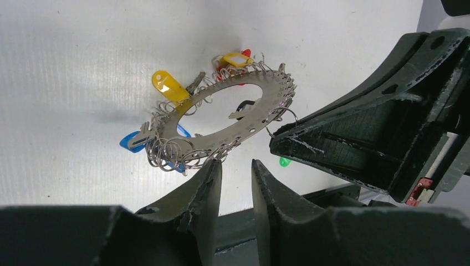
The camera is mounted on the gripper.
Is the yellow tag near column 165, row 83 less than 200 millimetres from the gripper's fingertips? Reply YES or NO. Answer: YES
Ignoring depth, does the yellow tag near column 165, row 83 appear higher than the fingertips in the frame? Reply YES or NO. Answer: YES
